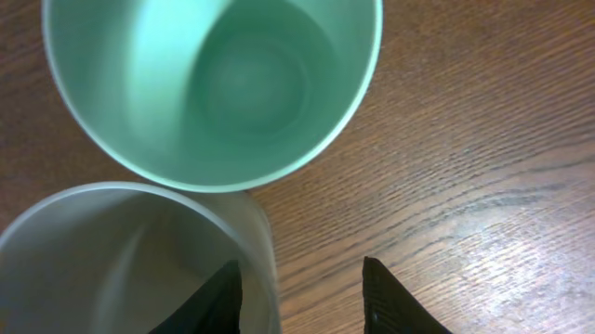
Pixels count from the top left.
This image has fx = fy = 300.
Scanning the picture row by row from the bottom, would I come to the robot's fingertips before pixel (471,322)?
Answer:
no
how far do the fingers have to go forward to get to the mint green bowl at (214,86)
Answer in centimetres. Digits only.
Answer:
8.1
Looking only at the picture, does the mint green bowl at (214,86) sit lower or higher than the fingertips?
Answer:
higher
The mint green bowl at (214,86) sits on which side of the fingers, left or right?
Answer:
left
